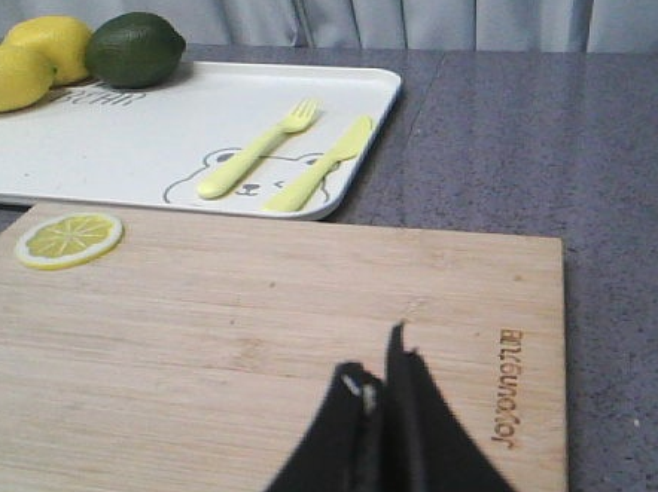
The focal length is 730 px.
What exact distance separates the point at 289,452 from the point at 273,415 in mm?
22

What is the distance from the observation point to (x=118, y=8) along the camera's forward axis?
81.8 cm

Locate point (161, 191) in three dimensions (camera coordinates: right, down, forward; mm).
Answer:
(-116, -38, 515)

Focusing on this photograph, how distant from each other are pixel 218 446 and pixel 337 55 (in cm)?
53.2

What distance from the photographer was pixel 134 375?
13.35 inches

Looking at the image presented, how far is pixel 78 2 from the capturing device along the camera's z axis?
82.6cm

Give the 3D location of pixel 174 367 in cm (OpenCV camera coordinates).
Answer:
(-7.0, 5.5, 34.2)

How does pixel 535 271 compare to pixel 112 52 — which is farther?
pixel 112 52

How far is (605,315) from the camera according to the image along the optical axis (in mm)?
370

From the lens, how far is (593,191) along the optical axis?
477mm

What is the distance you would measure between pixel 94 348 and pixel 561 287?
0.754ft

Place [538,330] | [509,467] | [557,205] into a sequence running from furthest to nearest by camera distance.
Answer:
1. [557,205]
2. [538,330]
3. [509,467]

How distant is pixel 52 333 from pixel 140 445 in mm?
96

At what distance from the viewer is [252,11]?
0.775 metres

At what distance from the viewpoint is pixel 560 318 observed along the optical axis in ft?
1.132

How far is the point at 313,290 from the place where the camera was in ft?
1.251

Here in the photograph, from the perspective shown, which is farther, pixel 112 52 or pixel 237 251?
pixel 112 52

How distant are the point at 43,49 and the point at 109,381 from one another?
44.0 centimetres

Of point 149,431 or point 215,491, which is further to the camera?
point 149,431

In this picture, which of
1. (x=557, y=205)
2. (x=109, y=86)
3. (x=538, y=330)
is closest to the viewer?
(x=538, y=330)

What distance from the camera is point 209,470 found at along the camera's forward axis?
29.0 cm

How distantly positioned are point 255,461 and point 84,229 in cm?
21.5

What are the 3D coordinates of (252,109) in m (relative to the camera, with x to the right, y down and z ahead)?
(-0.066, -0.118, 0.633)
